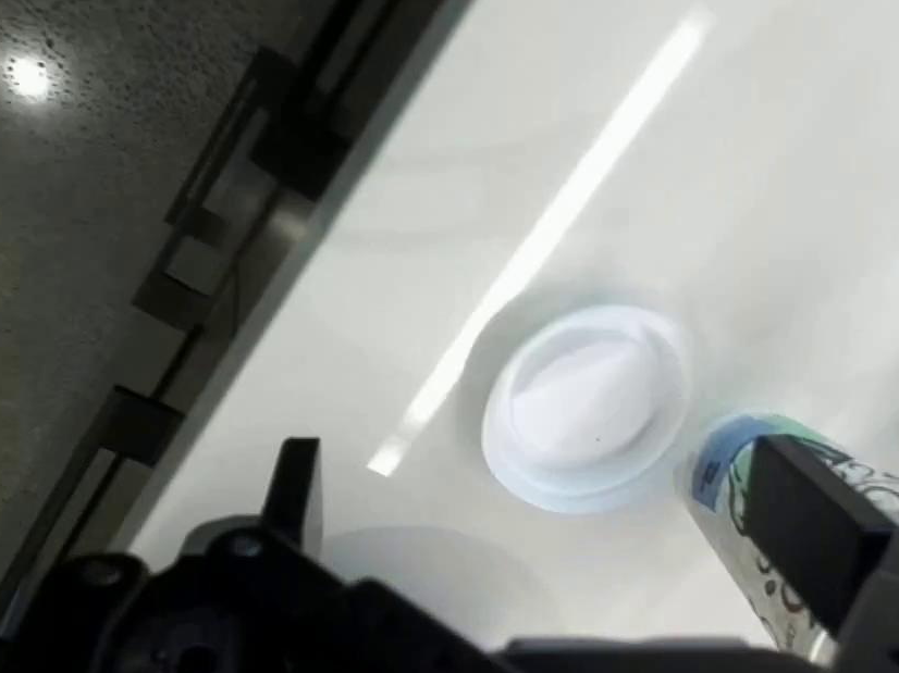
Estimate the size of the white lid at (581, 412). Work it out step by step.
True size ~ 9.6 cm
Opposite edges: (517, 495), (657, 315)
Size in pixels = sqrt((657 - 517)**2 + (495 - 315)**2) = 228 px
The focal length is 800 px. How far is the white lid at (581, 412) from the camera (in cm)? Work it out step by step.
Depth = focal length * true size / size in pixels = 800 * 9.6 / 228 = 33.7 cm
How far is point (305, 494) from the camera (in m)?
0.132
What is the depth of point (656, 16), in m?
0.278
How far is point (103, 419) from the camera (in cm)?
43.2
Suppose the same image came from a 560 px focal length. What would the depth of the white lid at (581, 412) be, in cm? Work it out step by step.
Depth = focal length * true size / size in pixels = 560 * 9.6 / 228 = 23.6 cm
